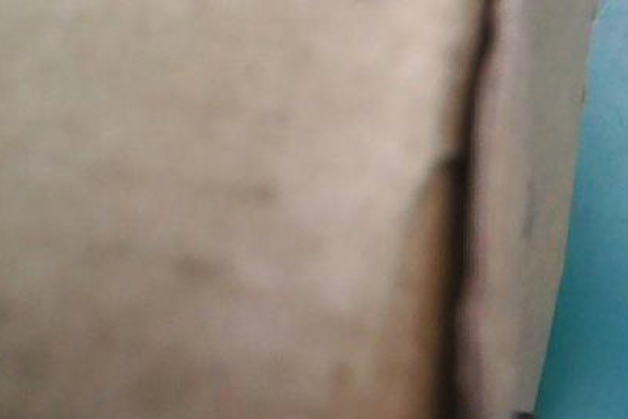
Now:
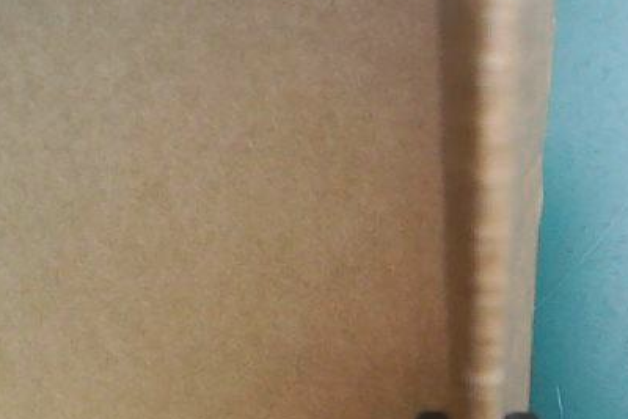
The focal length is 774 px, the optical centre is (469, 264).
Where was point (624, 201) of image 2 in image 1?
out of view
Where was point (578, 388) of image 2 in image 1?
out of view
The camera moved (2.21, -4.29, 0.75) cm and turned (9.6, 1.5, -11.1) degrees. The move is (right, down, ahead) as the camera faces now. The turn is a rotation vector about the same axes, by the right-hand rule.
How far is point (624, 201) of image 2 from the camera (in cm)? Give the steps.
Match in image 1: out of view, so can't triangulate
Depth ≈ 29.2 cm
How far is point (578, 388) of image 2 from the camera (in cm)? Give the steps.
Match in image 1: out of view, so can't triangulate
Depth ≈ 28.4 cm
